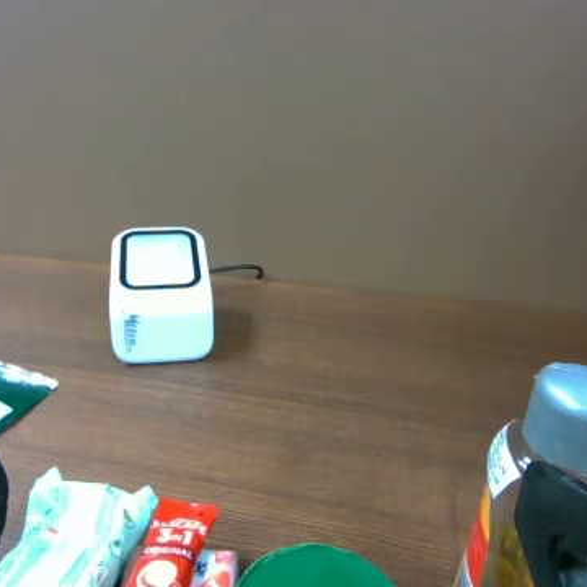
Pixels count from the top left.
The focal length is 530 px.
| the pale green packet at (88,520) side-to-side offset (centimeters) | 9 left |
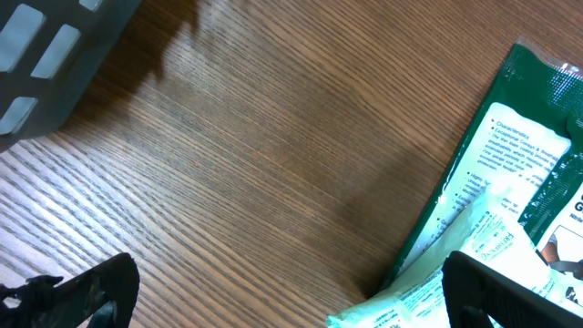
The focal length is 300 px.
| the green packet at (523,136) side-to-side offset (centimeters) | 14 right |
